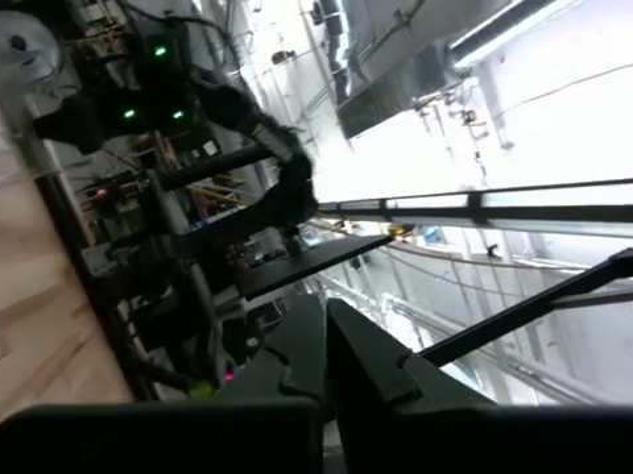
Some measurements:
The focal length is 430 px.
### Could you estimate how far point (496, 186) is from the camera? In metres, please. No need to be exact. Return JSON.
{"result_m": 2.8}

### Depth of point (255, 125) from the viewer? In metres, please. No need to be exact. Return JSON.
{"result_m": 0.6}

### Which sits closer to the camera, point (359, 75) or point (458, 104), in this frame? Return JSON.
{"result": "point (458, 104)"}

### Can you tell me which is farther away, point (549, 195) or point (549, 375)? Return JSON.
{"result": "point (549, 375)"}

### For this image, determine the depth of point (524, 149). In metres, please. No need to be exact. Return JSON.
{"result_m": 2.5}

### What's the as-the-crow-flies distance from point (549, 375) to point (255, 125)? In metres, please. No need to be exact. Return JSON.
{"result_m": 3.1}

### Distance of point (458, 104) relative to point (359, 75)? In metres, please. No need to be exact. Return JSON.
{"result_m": 0.9}

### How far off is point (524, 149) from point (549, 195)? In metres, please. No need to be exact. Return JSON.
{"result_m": 0.4}

